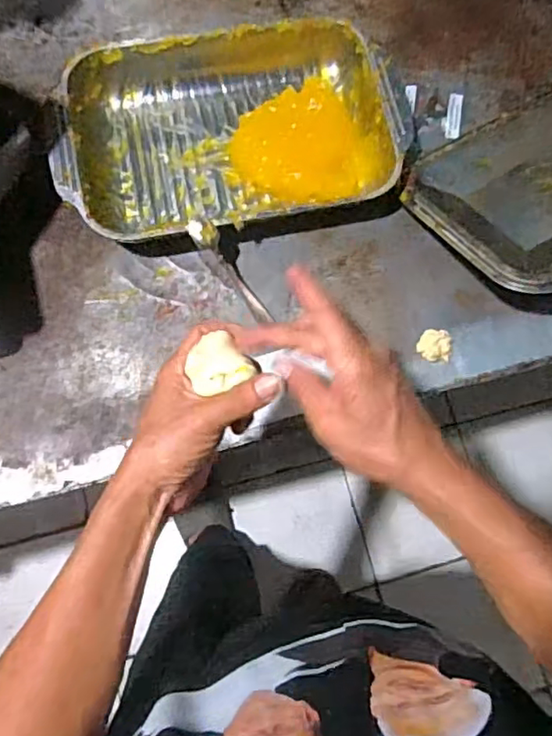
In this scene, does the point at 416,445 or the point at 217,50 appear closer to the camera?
the point at 416,445

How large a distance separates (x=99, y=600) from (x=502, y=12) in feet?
3.078

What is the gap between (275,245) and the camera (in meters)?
0.775

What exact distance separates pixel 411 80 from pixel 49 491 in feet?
2.356

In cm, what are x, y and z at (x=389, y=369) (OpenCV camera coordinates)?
(7.6, 0.1, 39.5)

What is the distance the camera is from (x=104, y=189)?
30.33 inches

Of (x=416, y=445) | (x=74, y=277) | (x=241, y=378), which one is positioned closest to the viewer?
(x=416, y=445)

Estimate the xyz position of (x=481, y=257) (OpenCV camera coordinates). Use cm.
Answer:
(23.4, -12.6, 67.4)

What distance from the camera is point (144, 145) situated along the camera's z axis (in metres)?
0.797

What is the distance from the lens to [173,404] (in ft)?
1.417

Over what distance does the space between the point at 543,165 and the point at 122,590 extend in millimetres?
723

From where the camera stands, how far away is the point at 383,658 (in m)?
0.360

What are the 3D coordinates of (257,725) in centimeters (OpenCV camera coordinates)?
(-1.0, 18.8, 31.6)

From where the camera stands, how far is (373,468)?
0.394 meters

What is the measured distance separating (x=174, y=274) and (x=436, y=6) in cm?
56.9

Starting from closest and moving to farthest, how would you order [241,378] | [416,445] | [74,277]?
[416,445]
[241,378]
[74,277]

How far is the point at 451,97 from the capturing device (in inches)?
32.13

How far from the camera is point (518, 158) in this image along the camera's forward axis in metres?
0.784

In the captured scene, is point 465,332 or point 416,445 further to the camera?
point 465,332

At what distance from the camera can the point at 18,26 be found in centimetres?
83.7

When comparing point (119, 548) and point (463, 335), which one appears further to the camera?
point (463, 335)

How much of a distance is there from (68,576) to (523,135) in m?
0.773

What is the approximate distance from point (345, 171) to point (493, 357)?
1.005ft
